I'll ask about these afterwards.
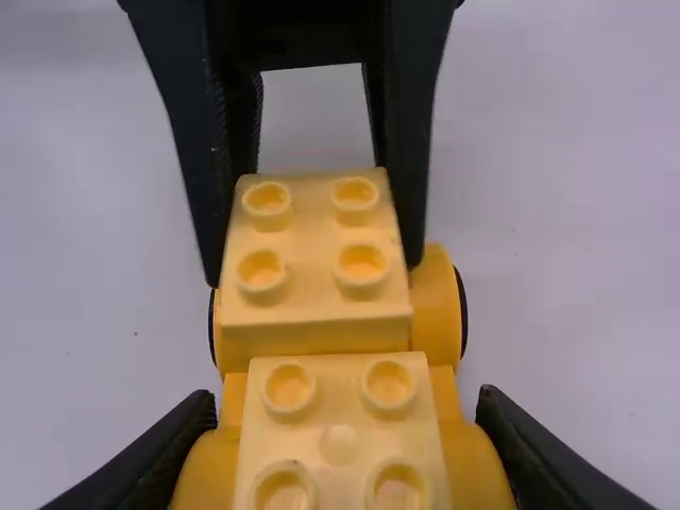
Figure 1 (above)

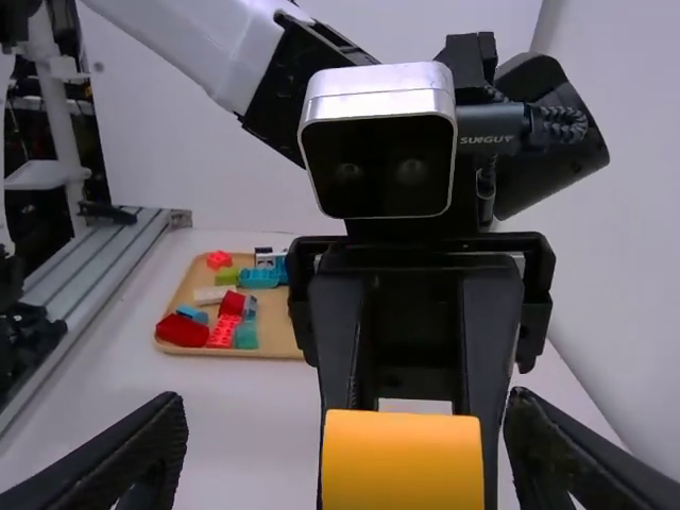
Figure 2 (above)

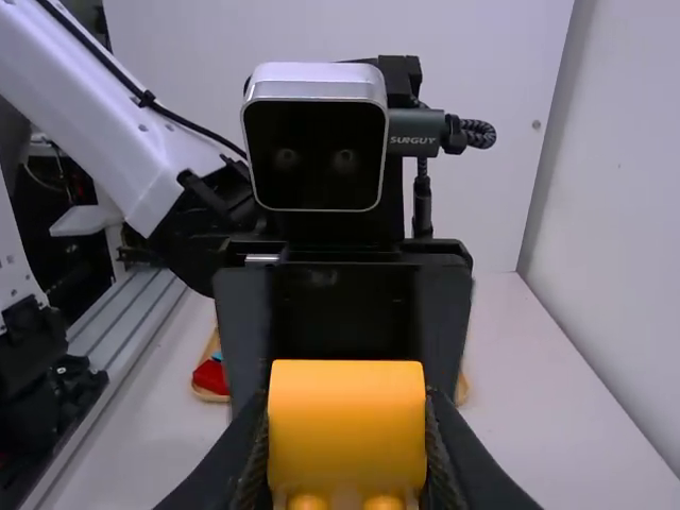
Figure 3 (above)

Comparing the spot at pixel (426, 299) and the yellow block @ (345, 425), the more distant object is the spot at pixel (426, 299).
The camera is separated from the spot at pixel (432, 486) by 8 centimetres.
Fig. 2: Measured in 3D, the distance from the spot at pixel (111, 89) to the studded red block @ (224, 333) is 52 centimetres.
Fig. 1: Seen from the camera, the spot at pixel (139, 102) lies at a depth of 21 centimetres.
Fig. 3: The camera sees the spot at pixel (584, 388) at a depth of 58 centimetres.
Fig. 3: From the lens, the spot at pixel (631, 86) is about 58 centimetres away.
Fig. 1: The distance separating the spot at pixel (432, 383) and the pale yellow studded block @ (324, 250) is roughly 4 centimetres.
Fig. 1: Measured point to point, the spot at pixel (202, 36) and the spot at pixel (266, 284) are 5 centimetres apart.
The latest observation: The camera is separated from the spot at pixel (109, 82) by 24 centimetres.
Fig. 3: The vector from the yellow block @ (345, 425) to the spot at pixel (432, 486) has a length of 2 centimetres.
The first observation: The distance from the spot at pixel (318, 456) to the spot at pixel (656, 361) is 10 centimetres.
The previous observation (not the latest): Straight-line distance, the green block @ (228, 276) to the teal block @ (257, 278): 5 centimetres.
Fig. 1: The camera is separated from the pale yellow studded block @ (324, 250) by 8 centimetres.
